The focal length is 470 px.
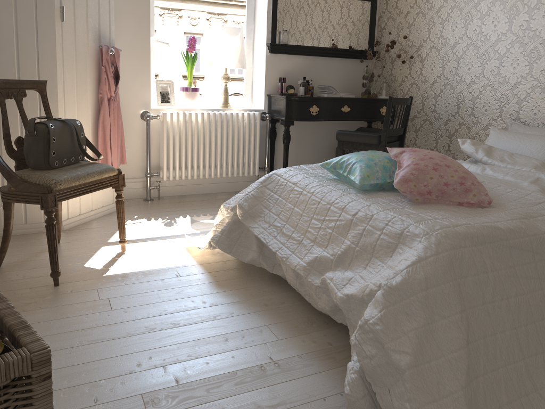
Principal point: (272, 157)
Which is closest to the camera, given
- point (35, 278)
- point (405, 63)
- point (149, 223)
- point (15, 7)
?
point (35, 278)

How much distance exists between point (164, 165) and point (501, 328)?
2.68 m

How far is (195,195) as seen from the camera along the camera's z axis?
150 inches

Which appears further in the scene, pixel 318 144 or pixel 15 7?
pixel 318 144

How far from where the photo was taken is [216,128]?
372 centimetres

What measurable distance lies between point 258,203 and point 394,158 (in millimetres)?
679

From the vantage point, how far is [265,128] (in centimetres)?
402

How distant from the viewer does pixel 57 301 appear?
1.93 metres

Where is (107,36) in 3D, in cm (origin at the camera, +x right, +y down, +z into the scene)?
(-108, -79, 306)

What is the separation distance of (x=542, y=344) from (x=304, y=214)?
3.06 feet

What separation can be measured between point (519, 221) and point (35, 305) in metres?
1.83

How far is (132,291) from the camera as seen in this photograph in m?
2.05

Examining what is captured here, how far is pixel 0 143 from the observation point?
2.62m

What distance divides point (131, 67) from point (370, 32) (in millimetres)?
2170

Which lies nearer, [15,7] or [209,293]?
[209,293]

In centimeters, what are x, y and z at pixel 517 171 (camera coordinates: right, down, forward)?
(123, 7, 236)

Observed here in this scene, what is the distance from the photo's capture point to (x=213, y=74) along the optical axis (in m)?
4.01

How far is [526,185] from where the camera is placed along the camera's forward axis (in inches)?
86.7

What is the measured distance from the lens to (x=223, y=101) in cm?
390

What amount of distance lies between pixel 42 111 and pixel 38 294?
44.9 inches

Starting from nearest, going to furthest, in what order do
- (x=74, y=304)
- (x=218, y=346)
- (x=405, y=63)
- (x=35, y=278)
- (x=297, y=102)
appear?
(x=218, y=346) → (x=74, y=304) → (x=35, y=278) → (x=297, y=102) → (x=405, y=63)

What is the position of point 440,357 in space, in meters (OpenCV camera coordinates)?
(0.42, 0.50, 1.16)

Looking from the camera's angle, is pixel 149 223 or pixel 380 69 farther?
pixel 380 69
